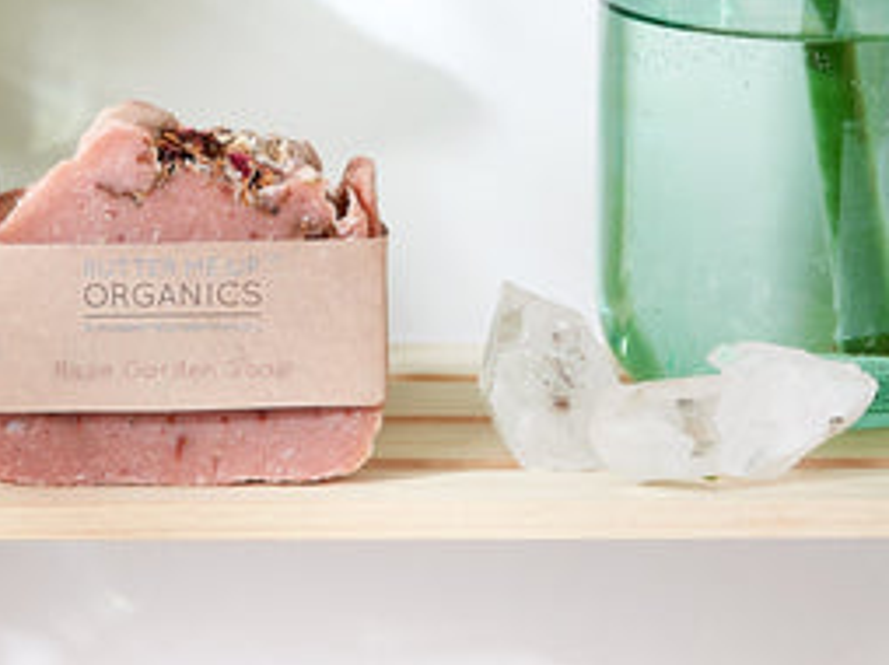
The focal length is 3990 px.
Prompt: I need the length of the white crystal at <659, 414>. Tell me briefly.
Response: Somewhere around 7.1 cm.

